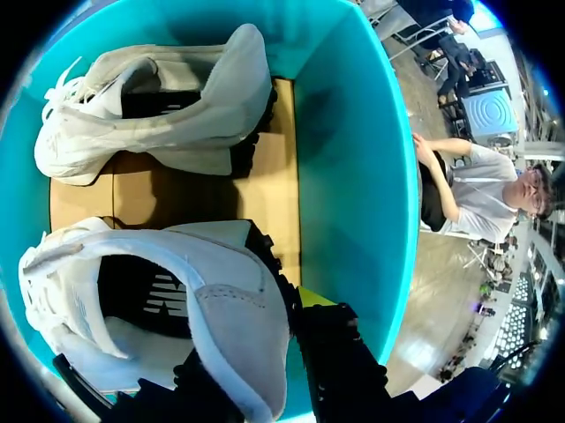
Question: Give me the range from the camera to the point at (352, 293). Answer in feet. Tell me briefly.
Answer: In camera coordinates, the point at (352, 293) has a depth of 0.4 feet.

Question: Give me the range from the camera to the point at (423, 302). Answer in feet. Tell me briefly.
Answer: In camera coordinates, the point at (423, 302) has a depth of 5.4 feet.

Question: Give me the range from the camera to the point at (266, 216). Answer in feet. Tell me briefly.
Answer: In camera coordinates, the point at (266, 216) has a depth of 0.6 feet.

